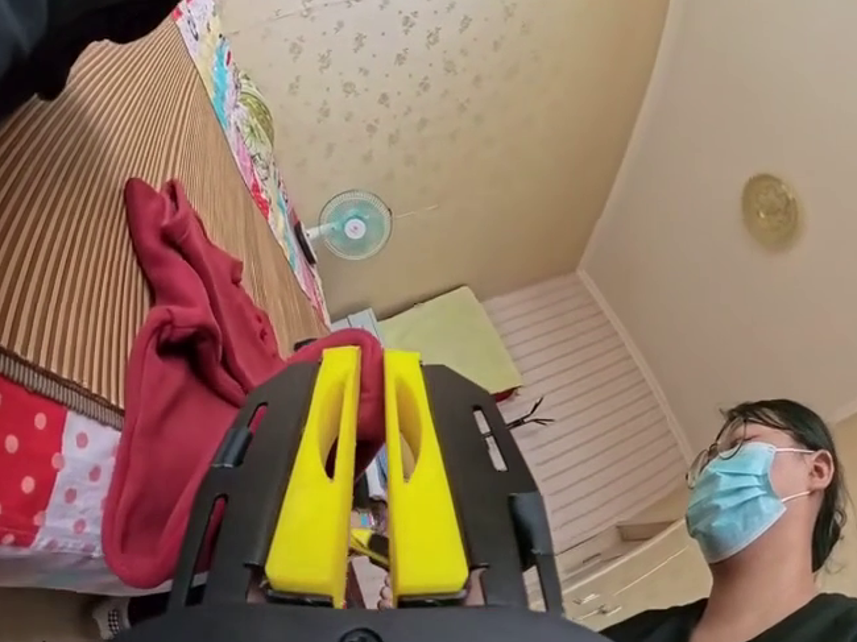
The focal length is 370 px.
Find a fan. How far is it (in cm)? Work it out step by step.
Position in the image: (354, 224)
Edge pixels: (331, 197), (361, 259)
Span in pixels = sqrt((361 - 331)^2 + (259 - 197)^2) = 69 px
Actual span: about 43.6 cm
Depth = focal length * actual span / span in pixels = 370 * 43.6 / 69 = 233.8 cm
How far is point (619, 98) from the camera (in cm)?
212.6
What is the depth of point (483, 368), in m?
3.338
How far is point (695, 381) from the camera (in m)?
2.739
